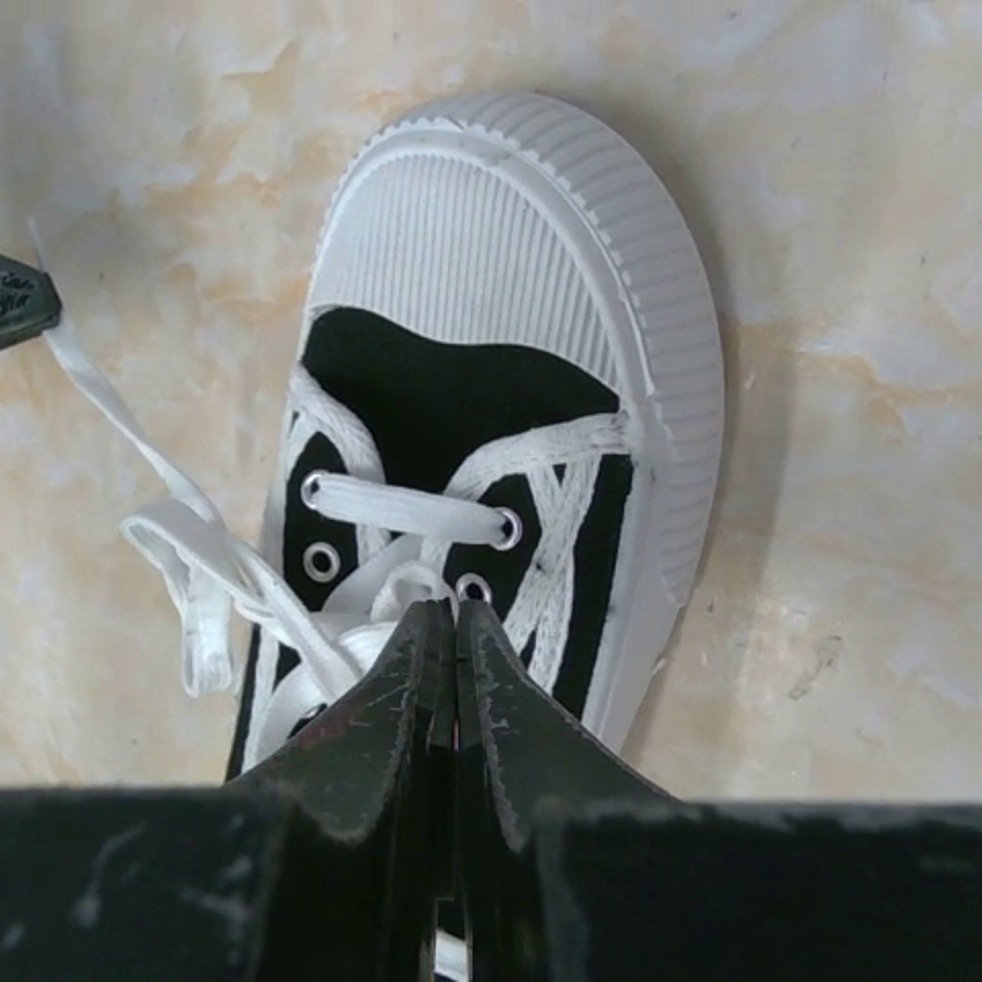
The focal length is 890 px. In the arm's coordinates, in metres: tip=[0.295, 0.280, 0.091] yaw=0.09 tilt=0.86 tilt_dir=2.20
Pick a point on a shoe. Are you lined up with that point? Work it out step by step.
Shoe: at (498, 461)
Spot straight below the gripper: (538, 577)
Error right in the image ≈ -0.008 m
Error up in the image ≈ 0.023 m
Image right, in the arm's axes = (cos(yaw), sin(yaw)) = (cos(0.09), sin(0.09)) = (0.996, 0.090)
Image up, in the arm's axes = (-sin(yaw), cos(yaw)) = (-0.090, 0.996)
Move = error right × image right + error up × image up = -0.008 × (0.996, 0.090) + 0.023 × (-0.090, 0.996) = (-0.010, 0.022) m
Target = tip + move = (0.295, 0.280) + (-0.010, 0.022) = (0.285, 0.302) m
Length of the move = √((-0.010)² + 0.022²) = 0.024 m
Lined up (within 0.02 m)? 0.024 ≥ 0.02, so no
